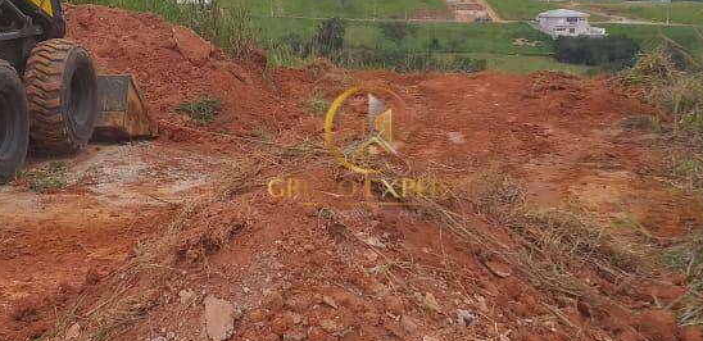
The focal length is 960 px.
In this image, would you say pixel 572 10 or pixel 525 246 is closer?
pixel 525 246

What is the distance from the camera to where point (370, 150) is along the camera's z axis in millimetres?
4271

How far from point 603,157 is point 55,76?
151 inches

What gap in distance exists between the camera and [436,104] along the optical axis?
9462 mm

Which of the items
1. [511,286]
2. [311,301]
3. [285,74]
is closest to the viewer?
[311,301]

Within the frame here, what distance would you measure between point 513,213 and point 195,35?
6.33 m

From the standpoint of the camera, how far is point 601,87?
961cm

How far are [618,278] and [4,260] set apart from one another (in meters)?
2.81

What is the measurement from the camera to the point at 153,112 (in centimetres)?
771

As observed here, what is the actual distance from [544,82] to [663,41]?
1.78 meters

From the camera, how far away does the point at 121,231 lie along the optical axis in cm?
502

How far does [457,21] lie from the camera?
13.2 metres

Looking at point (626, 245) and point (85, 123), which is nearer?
point (626, 245)

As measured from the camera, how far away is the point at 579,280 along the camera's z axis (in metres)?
3.91

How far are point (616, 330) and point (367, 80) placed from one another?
7827 millimetres

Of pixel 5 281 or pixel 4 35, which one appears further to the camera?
pixel 4 35

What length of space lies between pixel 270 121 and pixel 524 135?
7.62ft

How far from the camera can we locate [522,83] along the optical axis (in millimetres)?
10135

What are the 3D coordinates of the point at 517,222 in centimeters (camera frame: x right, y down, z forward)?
(74, 23, 431)

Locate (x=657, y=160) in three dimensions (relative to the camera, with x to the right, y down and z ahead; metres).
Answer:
(2.06, -0.07, 6.51)

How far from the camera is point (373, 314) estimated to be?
3084 millimetres

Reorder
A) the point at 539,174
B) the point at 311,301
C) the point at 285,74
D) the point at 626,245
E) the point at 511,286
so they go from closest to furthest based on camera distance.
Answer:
the point at 311,301 < the point at 511,286 < the point at 626,245 < the point at 539,174 < the point at 285,74

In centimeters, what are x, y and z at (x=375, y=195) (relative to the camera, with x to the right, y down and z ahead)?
(10, 10, 388)
